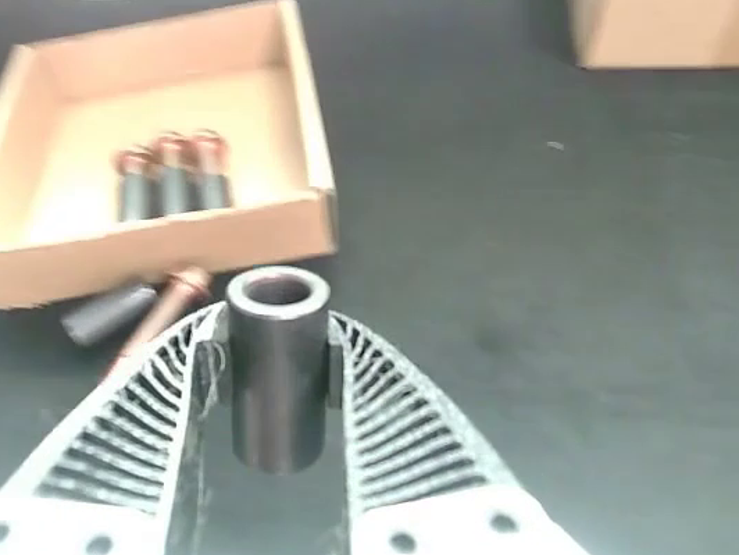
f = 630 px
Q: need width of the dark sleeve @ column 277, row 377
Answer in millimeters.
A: Side to side, the width of the dark sleeve @ column 277, row 377 is about 19 mm.
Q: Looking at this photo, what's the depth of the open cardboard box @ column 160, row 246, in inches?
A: The depth of the open cardboard box @ column 160, row 246 is 10 in.
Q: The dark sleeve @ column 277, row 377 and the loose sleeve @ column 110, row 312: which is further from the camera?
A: Checking the dark sleeve @ column 277, row 377 against the loose sleeve @ column 110, row 312, the farther from the camera turns out to be the loose sleeve.
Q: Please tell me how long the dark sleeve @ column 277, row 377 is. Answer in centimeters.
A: The physical length of the dark sleeve @ column 277, row 377 comes to roughly 4 cm.
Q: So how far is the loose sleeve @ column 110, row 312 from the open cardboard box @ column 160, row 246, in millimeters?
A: The distance from the loose sleeve @ column 110, row 312 to the open cardboard box @ column 160, row 246 is 35 mm.
